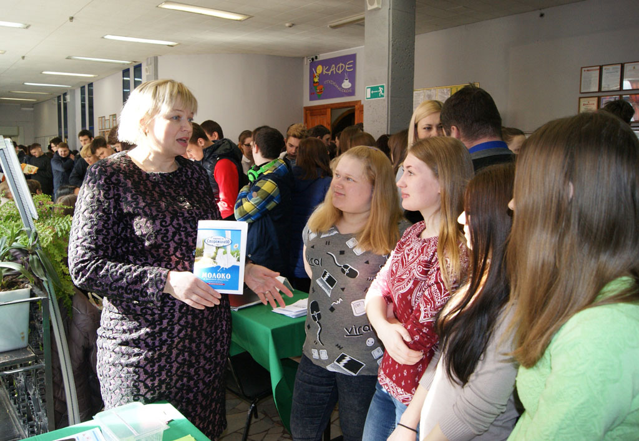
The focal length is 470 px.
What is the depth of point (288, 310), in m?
2.344
